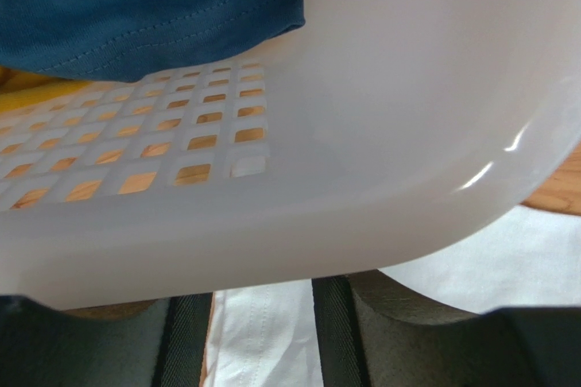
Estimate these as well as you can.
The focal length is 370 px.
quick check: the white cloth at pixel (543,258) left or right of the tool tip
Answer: Right
